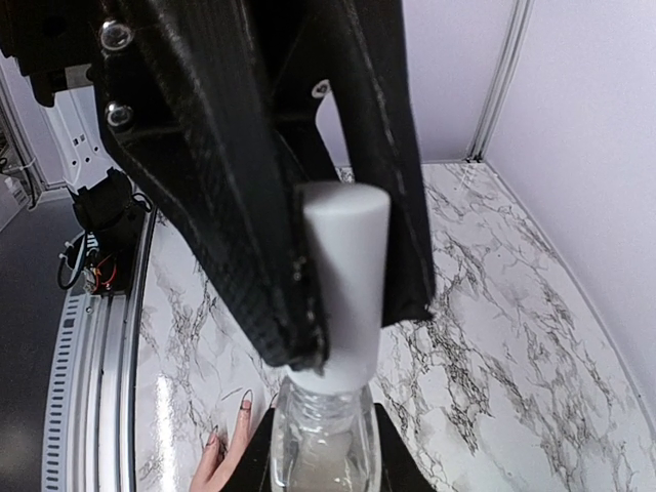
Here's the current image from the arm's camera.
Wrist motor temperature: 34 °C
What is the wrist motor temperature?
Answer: 34 °C
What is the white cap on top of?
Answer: The white cap is on top of a clear container.
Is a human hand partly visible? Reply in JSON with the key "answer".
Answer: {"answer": "yes"}
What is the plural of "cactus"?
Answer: Cacti or cactuses
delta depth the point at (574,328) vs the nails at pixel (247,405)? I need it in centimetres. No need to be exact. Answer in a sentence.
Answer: The point at (574,328) sits deeper in the scene than the nails at pixel (247,405), by 11 cm.
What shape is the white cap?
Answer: Roughly cylindrical
